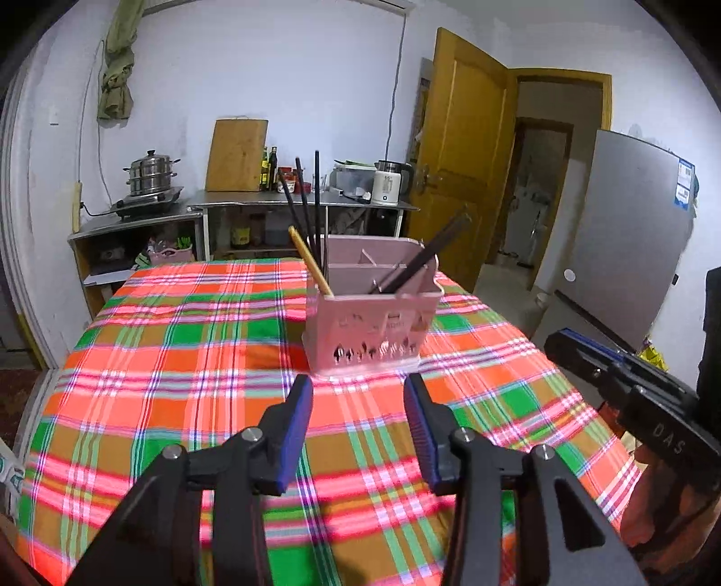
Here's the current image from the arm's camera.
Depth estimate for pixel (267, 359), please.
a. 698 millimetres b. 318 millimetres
b.
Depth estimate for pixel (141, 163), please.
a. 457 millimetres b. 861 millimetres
b.
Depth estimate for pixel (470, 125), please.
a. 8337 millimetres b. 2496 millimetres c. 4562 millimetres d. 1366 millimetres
d.
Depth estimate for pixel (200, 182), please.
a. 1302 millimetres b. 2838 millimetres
a.
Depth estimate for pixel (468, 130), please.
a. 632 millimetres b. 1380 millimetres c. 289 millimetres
b.
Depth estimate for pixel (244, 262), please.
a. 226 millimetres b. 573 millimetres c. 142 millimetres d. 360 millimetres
b.
